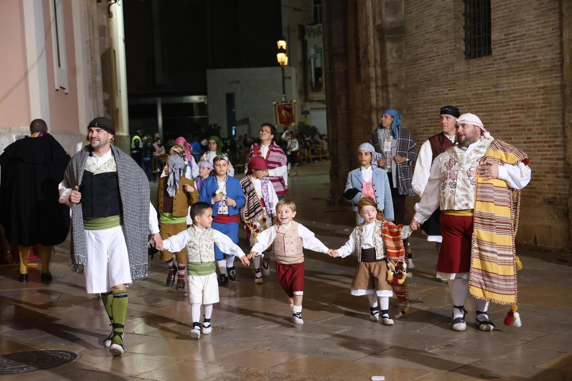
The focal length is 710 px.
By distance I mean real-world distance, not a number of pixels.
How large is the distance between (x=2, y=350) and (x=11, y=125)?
23.0 ft

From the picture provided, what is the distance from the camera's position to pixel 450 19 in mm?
12320

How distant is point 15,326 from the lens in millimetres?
7363

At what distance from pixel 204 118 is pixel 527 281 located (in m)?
38.5

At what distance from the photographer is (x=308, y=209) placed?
56.6 feet

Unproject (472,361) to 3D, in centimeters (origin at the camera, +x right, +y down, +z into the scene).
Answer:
(144, 133, 548)

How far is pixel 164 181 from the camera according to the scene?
9039mm

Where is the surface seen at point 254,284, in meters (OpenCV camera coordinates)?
(-0.40, 1.20, 9.04)

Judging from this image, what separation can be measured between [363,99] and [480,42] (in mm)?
3742

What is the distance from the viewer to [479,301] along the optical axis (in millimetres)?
6457

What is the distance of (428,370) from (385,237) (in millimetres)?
1796

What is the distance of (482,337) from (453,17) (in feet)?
24.8

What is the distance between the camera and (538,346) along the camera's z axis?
19.0ft

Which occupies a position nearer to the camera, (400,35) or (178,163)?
(178,163)

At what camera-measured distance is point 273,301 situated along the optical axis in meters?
8.02

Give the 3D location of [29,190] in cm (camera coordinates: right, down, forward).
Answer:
(-365, 0, 1003)

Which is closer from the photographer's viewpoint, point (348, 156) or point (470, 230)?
point (470, 230)

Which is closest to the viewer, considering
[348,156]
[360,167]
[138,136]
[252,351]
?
[252,351]

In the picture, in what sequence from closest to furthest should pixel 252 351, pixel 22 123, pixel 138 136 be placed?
pixel 252 351, pixel 22 123, pixel 138 136

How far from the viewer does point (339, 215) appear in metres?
15.8

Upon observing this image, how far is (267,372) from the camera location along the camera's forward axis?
5.42 m

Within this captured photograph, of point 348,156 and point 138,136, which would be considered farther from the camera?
point 138,136

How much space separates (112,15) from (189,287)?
21.6 m
